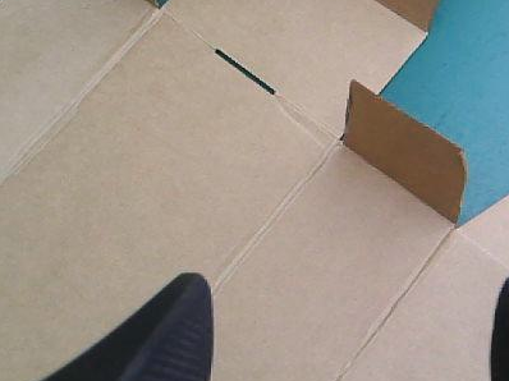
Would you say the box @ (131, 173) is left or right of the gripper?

left

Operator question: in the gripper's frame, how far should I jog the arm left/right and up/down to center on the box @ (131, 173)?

left 15.3 cm, then down 9.7 cm

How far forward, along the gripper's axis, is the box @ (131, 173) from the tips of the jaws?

30.8 cm

